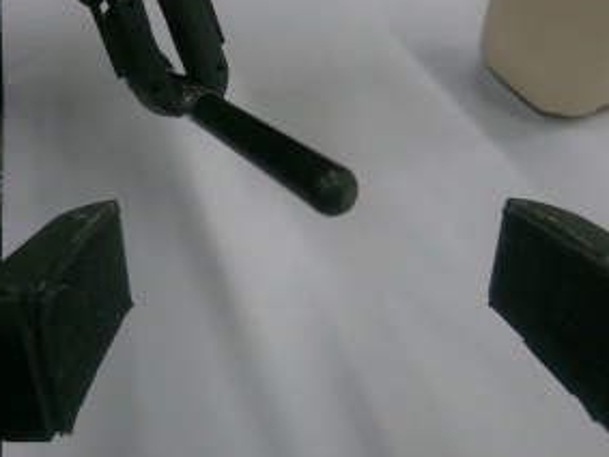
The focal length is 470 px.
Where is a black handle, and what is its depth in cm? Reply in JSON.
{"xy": [319, 179], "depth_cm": 10.2}
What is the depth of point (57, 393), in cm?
7.1
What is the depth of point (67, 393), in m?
0.074
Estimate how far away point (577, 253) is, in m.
0.078
